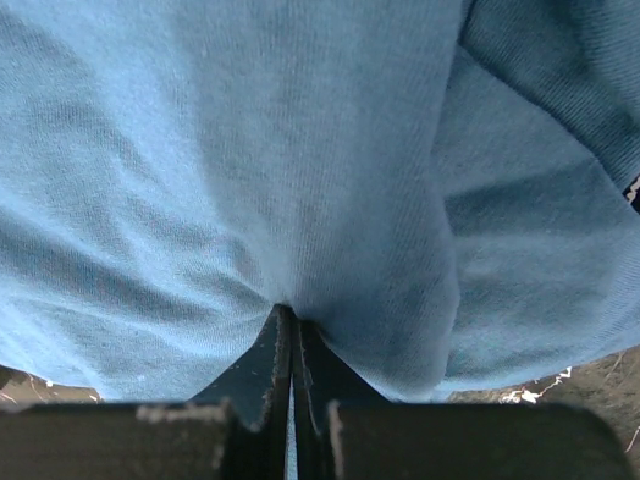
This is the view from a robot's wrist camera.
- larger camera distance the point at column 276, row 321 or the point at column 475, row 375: the point at column 475, row 375
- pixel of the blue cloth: column 208, row 142
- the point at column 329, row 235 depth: 115mm
